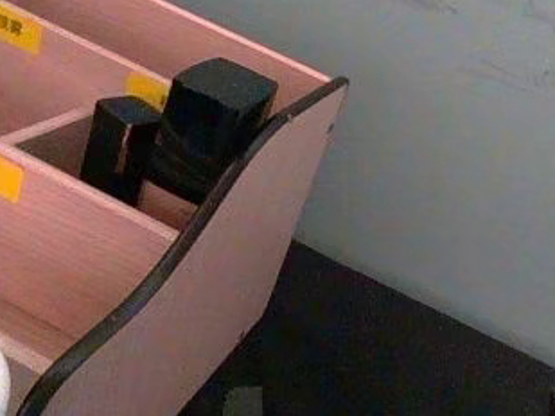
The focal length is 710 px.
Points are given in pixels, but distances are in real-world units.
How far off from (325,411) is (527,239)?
16.2 centimetres

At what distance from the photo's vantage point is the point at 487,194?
40.1 cm

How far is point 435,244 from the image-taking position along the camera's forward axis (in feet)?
1.401

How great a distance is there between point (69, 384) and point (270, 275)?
171mm

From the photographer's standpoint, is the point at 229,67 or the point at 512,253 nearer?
the point at 229,67

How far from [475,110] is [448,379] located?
14.9 centimetres

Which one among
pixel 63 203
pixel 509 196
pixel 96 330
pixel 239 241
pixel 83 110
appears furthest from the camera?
pixel 509 196

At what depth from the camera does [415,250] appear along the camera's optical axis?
17.10 inches

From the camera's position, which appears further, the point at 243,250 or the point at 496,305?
the point at 496,305

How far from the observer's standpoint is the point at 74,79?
11.82 inches

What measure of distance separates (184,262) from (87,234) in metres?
0.040

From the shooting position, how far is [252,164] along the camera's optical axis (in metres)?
0.243

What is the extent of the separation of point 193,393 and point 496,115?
0.216m

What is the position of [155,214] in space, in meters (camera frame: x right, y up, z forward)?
(-0.042, -0.002, 0.258)

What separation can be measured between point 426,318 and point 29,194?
0.247 meters

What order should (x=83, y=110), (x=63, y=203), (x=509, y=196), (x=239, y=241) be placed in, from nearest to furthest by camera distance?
(x=63, y=203) → (x=239, y=241) → (x=83, y=110) → (x=509, y=196)

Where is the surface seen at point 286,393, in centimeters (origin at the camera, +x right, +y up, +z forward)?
(0.5, -8.6, 33.4)

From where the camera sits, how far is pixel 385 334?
1.285 ft

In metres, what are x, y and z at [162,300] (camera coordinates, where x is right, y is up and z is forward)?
(-0.034, -0.028, 0.225)

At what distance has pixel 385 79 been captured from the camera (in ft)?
1.316

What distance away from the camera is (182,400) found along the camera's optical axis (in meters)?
0.307

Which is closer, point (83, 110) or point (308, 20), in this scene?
point (83, 110)

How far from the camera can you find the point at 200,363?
0.304m
